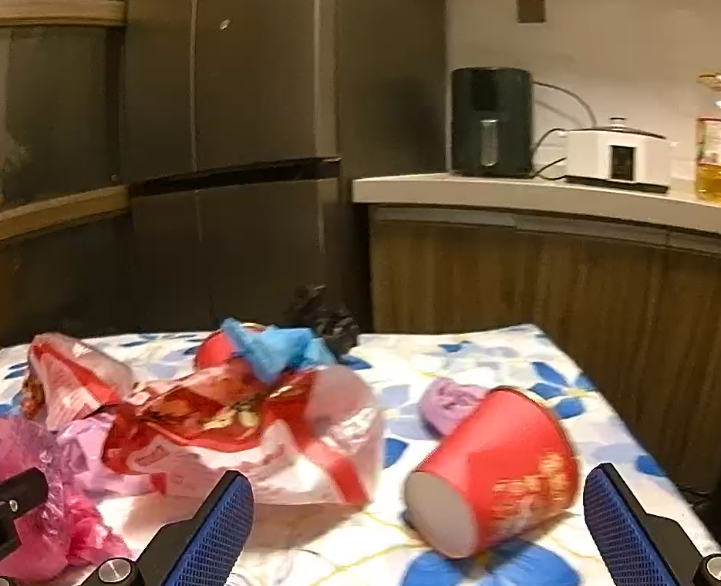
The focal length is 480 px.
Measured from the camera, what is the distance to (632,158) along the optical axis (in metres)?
0.898

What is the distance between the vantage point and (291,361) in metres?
0.255

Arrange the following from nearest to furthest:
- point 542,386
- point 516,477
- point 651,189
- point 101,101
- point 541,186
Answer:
point 516,477 < point 542,386 < point 541,186 < point 651,189 < point 101,101

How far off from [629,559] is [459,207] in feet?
2.875

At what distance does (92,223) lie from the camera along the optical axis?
1.235 metres

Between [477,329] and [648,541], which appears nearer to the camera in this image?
[648,541]

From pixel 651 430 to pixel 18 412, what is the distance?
104.6cm

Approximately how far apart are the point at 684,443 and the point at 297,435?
0.907m

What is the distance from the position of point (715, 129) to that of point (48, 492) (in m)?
1.305

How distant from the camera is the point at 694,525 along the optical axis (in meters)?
0.209

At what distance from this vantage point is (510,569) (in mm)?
199

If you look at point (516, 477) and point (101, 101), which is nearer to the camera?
point (516, 477)

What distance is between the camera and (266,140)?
936 mm

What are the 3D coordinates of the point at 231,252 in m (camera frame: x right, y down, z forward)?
(-0.300, -0.098, 1.064)

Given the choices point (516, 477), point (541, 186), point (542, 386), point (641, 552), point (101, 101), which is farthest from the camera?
point (101, 101)

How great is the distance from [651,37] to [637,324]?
919 millimetres

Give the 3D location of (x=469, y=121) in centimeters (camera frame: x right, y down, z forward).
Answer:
(26.6, -44.6, 112.8)

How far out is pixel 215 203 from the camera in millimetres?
1054

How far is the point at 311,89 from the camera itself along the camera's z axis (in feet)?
2.803

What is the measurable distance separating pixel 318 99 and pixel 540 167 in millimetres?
696

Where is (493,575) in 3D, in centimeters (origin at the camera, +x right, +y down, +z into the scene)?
(6.4, 14.0, 19.5)

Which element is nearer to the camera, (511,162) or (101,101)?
(511,162)

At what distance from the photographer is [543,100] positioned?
4.069ft
